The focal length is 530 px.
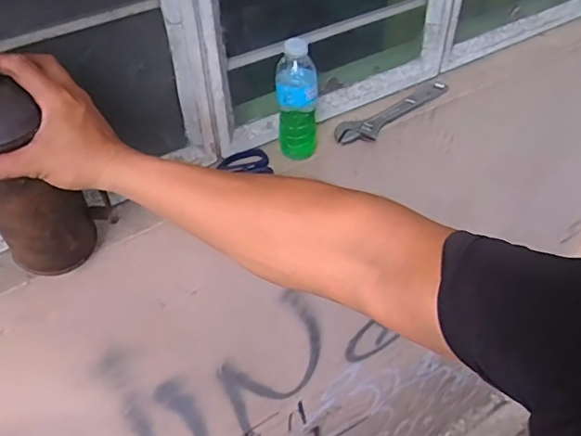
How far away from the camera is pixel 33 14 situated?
58.2 centimetres

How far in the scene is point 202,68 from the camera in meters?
0.700

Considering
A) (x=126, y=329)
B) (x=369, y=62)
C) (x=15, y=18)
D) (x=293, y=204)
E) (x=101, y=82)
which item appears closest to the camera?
(x=293, y=204)

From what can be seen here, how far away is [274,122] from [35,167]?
1.443 ft

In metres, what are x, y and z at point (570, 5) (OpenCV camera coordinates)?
(0.576, -0.439, 1.088)

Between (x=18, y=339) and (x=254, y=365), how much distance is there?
1.795 ft

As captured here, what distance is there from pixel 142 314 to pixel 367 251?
543mm

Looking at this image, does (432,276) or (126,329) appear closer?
(432,276)

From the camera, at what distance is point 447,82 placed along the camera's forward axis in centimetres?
96.1

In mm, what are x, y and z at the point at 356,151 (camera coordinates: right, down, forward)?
(110, -110, 873)

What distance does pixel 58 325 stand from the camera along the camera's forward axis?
75.2 centimetres

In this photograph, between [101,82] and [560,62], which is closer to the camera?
[101,82]

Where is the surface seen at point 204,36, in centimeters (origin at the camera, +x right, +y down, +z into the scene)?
(-10.9, -23.1, 67.3)

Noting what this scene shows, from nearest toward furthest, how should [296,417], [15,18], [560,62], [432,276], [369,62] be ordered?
1. [432,276]
2. [15,18]
3. [369,62]
4. [560,62]
5. [296,417]

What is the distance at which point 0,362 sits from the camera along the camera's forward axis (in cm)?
74.3

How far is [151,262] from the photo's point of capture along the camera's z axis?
30.40 inches

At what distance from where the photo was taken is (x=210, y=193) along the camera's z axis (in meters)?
0.452

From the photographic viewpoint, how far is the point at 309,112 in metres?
0.772

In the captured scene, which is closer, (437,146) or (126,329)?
(126,329)

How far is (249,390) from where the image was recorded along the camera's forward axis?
3.954 ft

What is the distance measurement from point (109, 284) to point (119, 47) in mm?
325

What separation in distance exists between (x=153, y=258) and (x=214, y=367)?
1.310 ft

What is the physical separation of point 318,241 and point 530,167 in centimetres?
130.4
